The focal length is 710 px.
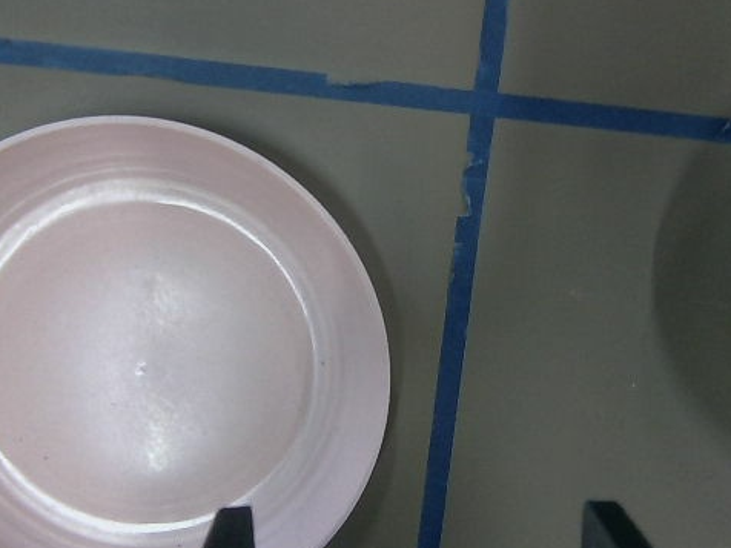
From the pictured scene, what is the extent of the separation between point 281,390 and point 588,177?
0.156m

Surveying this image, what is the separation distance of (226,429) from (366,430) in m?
0.059

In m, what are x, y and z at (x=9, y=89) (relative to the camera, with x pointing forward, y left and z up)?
(0.284, 0.142, 0.074)

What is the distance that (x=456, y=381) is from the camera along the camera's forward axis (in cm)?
30.4

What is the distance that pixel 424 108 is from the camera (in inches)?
11.44

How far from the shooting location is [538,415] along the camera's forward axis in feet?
1.008

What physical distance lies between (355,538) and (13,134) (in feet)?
0.727

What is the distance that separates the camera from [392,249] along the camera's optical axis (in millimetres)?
297

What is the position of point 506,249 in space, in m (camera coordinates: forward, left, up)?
(0.299, -0.059, 0.010)

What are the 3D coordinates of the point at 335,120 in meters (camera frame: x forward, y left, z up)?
(0.290, 0.012, 0.062)

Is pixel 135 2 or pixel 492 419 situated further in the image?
pixel 492 419

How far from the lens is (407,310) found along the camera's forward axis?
0.300 metres

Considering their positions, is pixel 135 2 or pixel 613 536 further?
pixel 135 2

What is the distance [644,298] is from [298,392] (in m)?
0.152

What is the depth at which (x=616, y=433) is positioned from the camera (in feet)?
1.015

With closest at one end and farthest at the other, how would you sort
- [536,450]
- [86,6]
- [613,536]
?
[613,536], [86,6], [536,450]

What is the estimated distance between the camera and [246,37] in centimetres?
28.5

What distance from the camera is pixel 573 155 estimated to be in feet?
0.969

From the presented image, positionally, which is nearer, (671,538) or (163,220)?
(163,220)

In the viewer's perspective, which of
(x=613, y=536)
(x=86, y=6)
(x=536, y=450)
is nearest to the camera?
(x=613, y=536)

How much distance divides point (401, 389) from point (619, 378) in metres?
0.094

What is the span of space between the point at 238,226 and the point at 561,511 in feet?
0.612

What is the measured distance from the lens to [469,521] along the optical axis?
312 millimetres
